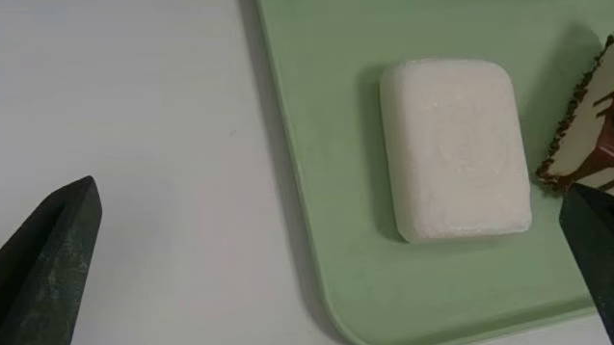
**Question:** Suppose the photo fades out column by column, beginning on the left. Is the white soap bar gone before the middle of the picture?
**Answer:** no

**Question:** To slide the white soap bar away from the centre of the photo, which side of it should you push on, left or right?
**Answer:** left

